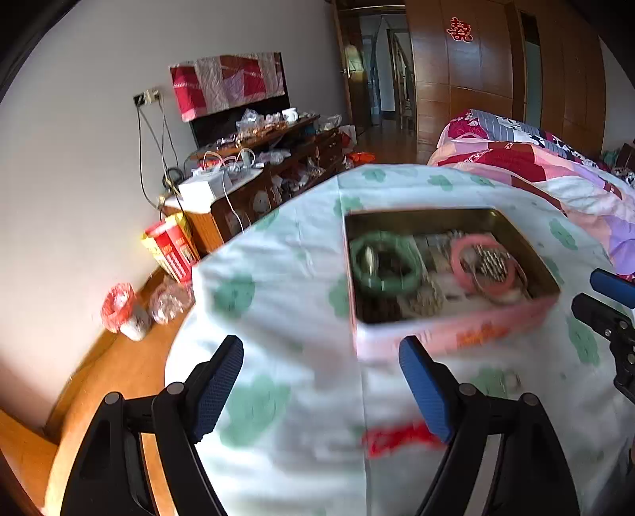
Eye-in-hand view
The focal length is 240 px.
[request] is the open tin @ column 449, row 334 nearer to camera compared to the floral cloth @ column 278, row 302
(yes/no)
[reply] Yes
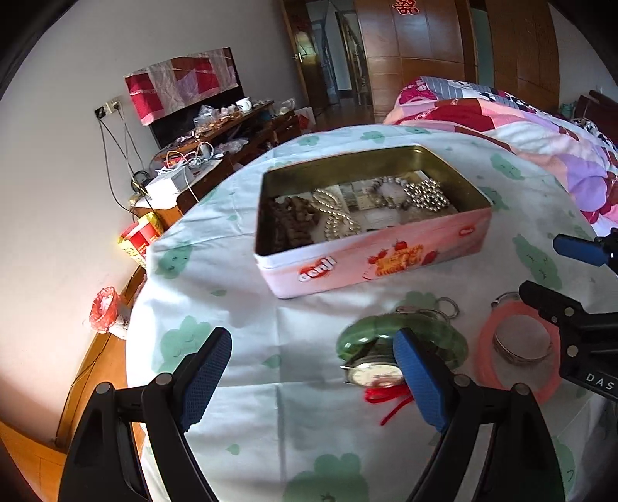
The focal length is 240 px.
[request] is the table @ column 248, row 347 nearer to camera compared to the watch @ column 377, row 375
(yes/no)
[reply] No
